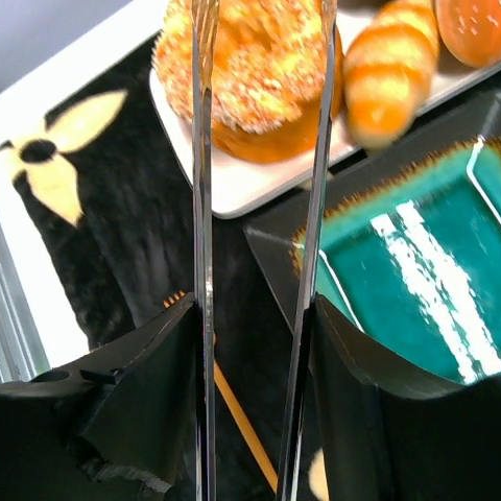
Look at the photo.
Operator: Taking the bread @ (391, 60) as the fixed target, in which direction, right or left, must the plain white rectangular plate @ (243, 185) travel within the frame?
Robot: Right
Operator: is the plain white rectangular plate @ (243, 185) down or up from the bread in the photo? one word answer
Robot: Down
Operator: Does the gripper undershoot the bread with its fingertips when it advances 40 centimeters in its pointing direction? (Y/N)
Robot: N
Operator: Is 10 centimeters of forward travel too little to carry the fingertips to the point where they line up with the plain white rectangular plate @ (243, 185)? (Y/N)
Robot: Y
